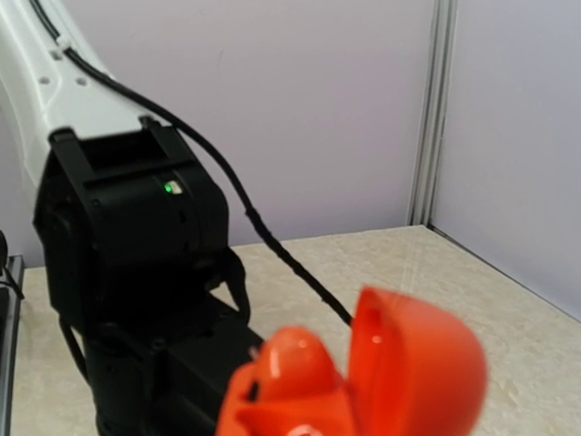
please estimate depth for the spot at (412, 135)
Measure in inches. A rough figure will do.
Looks like 39 inches.
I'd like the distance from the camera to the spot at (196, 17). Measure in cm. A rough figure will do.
It's 74 centimeters away.
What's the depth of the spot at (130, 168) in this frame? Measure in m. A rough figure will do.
I'd say 0.22 meters.
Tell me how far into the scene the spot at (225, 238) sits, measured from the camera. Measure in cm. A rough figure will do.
I'd say 25 centimeters.
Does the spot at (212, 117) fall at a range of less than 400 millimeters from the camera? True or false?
False
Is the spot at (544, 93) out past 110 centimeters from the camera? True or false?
False
